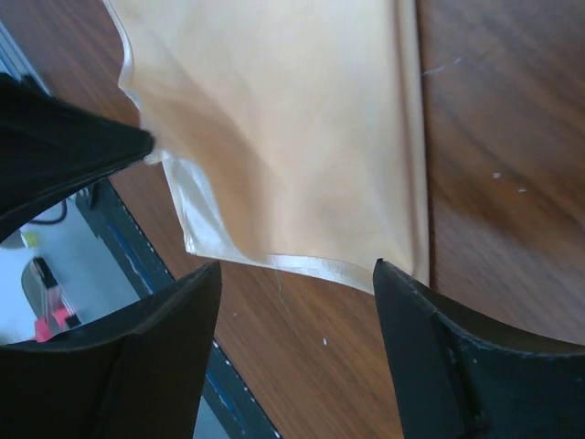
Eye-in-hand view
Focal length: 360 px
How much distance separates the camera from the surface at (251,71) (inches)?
It's 8.9 inches away.
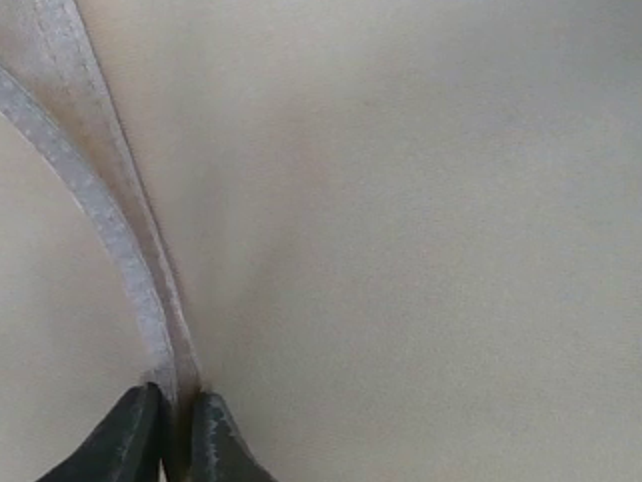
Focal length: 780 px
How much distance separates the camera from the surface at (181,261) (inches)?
It's 5.5 inches away.
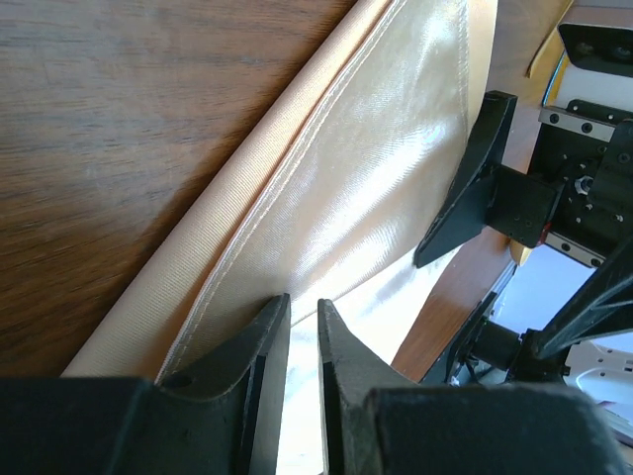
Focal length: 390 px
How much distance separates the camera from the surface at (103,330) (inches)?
It's 3.6 inches away.
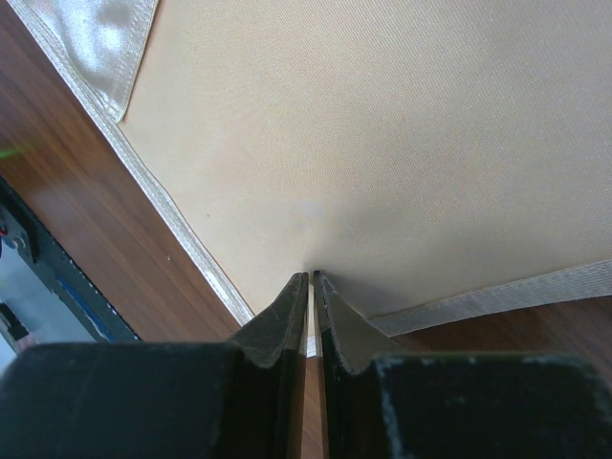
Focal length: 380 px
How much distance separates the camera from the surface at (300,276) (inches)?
It's 5.6 inches away.
